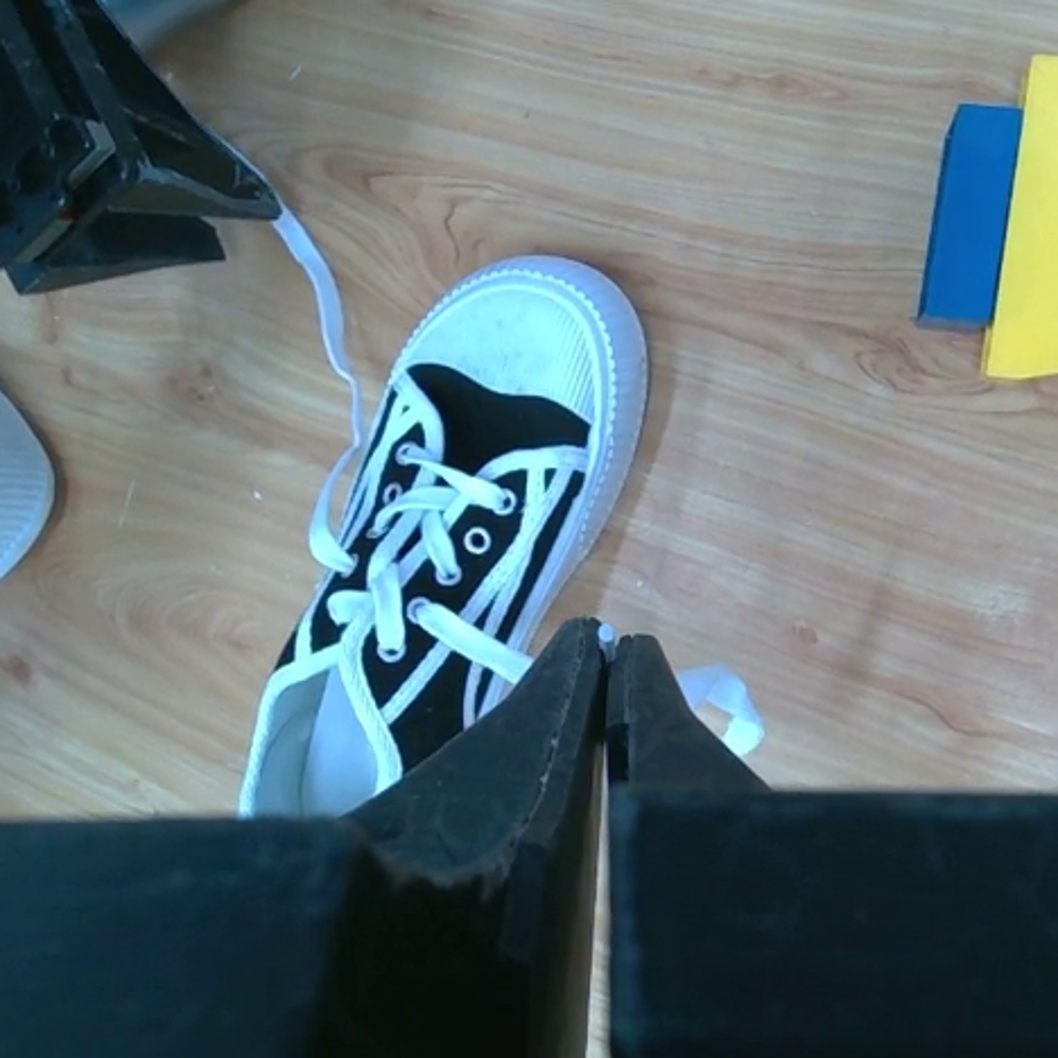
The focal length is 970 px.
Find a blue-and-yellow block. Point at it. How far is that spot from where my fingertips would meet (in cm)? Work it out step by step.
Where the fingertips would meet: pixel (609, 645), depth ≈ 14.9 cm
Blue-and-yellow block: pixel (986, 127), depth ≈ 29.0 cm
Ahead = object depth − fingertip depth = 29.0 − 14.9 = 14.1 cm
Right of the fingertips ≈ 10.8 cm
Down from the fingertips ≈ -13.8 cm
Total distance = √(ahead² + right² + down²) = √(14.1² + 10.8² + (-13.8)²) = 22.5 cm
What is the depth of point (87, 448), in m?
0.440
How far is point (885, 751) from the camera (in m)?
0.340
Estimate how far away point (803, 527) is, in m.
0.345
